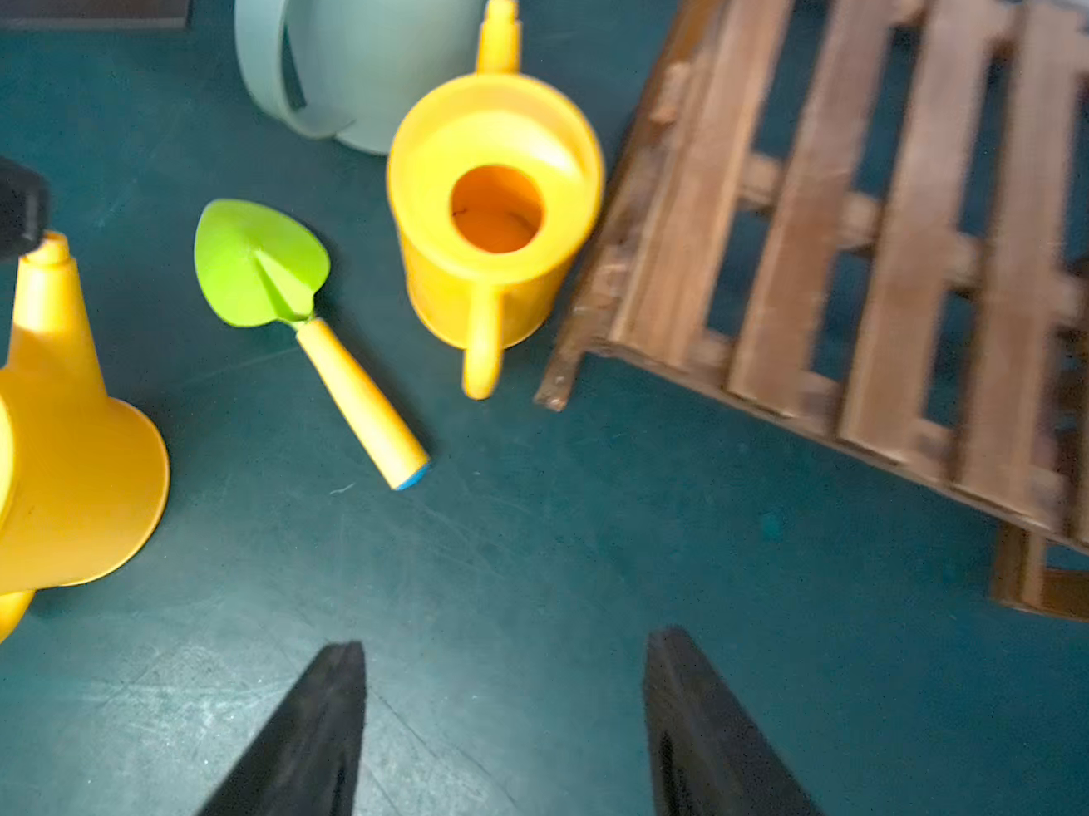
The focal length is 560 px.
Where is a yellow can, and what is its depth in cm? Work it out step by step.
Location: (496, 164)
Endpoints: (398, 131), (574, 256)
Size in the image = √((574 − 398)² + (256 − 131)²) = 216 px
True size ≈ 9.5 cm
Depth = focal length × true size / size in the image = 560 × 9.5 / 216 = 24.6 cm
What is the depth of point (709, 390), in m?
0.21
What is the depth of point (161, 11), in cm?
40.6
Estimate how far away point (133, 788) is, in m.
0.29
